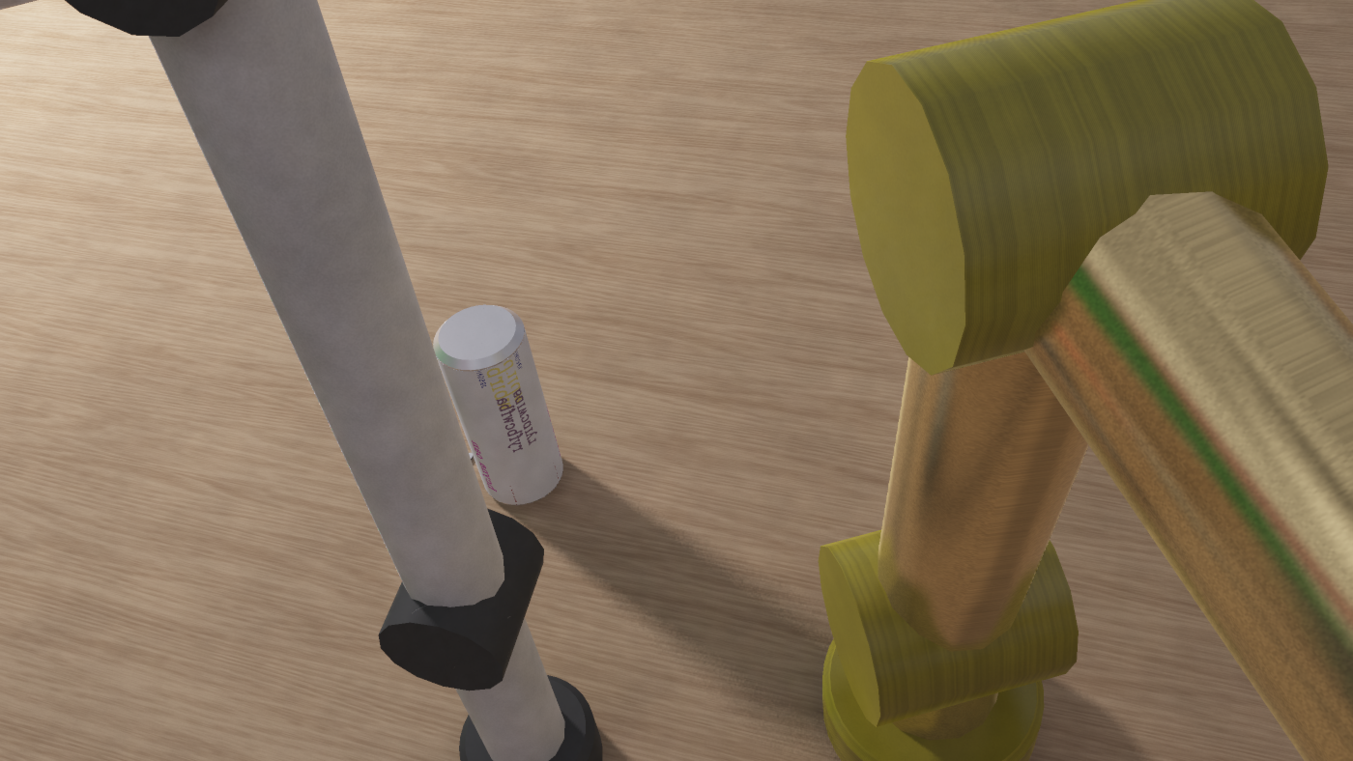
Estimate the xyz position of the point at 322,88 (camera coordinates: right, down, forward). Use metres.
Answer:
(-0.091, -0.075, 0.285)

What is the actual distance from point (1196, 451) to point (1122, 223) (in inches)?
2.17

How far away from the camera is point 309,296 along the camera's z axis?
1.052 ft

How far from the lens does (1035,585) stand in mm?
480

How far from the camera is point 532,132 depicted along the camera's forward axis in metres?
1.01

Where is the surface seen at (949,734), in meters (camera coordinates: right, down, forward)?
(0.133, 0.173, 0.542)

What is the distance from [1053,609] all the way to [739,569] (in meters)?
0.23

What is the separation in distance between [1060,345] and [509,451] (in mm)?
449

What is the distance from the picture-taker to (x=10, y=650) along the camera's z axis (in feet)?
2.23

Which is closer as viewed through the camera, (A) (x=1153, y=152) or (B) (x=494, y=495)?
(A) (x=1153, y=152)

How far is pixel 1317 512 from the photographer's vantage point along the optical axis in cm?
23.2

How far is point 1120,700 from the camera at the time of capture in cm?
58.6

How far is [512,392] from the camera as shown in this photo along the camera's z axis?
2.106 ft

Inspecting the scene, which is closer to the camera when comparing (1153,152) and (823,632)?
(1153,152)

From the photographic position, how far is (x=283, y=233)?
0.995ft

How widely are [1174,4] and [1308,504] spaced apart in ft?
0.42

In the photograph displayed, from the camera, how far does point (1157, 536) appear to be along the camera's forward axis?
267 mm

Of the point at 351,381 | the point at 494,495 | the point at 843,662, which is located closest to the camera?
the point at 351,381

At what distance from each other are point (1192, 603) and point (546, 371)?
44.0cm

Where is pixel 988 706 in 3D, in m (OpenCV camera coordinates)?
(0.151, 0.158, 0.539)

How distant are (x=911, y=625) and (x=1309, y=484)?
0.836 ft

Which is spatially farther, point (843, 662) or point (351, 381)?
point (843, 662)

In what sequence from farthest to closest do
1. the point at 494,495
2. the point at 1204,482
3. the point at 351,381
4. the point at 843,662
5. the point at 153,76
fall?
the point at 153,76 → the point at 494,495 → the point at 843,662 → the point at 351,381 → the point at 1204,482
